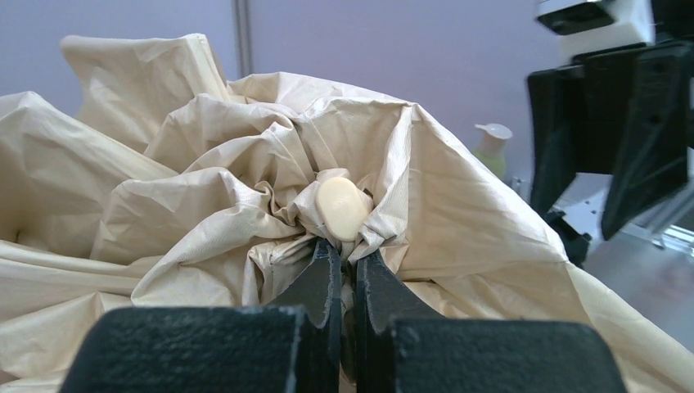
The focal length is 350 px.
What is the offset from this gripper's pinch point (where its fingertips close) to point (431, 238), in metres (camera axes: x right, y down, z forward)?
(0.035, -0.001, 0.004)

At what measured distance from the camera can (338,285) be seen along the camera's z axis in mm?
95

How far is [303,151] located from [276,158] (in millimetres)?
11

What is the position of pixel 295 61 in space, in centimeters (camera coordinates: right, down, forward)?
(-14.5, -34.2, 87.4)

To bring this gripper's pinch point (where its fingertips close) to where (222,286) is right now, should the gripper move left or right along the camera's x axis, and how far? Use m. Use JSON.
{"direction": "left", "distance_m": 0.051}

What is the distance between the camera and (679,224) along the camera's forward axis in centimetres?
75.0

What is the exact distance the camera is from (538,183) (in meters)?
0.279

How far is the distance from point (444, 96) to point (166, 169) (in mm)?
703

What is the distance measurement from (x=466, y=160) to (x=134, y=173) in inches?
5.98

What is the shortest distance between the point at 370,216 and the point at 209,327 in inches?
3.56

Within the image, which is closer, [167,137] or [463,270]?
[463,270]

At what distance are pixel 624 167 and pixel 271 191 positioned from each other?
0.762 feet

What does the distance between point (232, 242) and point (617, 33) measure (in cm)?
28.6

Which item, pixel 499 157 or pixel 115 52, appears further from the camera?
pixel 499 157

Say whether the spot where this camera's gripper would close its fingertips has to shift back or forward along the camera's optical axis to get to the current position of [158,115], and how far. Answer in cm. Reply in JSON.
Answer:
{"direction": "forward", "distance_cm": 3.6}

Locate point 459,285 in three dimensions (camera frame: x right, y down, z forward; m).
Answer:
(0.046, 0.037, 0.153)

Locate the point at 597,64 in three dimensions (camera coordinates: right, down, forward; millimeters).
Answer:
(176, -98, 252)

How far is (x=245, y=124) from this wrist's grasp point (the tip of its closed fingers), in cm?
6.8

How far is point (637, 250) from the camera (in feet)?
2.292

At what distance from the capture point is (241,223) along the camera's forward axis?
12.9 centimetres

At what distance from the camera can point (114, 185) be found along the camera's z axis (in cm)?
16.6

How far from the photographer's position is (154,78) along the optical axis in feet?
0.591

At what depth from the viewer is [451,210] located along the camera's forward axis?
14.9 centimetres

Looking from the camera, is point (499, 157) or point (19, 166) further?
point (499, 157)

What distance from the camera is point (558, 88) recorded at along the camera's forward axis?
0.276 metres

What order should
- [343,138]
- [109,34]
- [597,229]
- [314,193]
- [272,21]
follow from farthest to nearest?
[272,21]
[109,34]
[597,229]
[343,138]
[314,193]

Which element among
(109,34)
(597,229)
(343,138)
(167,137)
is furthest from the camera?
(109,34)
